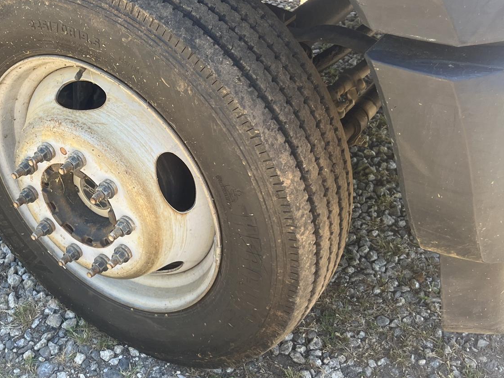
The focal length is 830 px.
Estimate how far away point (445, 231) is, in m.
1.22
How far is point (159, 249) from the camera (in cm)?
153.1
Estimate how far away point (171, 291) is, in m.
1.63
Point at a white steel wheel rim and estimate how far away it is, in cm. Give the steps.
Pixel: (117, 160)
Edges: (10, 68), (202, 296)
Size in the image = √((202 - 10)² + (296 - 68)²) = 298 px
True size ≈ 55.5 cm
Distance from the camera = focal length · true size / size in the image = 830 · 55.5 / 298 = 154.6 cm
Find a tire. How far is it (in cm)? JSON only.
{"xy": [196, 98], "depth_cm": 128.6}
